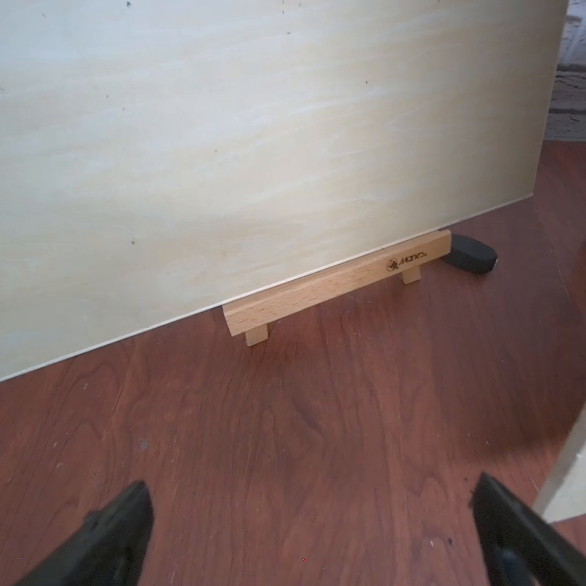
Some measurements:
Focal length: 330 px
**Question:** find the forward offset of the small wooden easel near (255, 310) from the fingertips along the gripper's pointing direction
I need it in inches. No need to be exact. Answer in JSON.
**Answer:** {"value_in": 6}

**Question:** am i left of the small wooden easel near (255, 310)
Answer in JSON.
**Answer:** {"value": false}

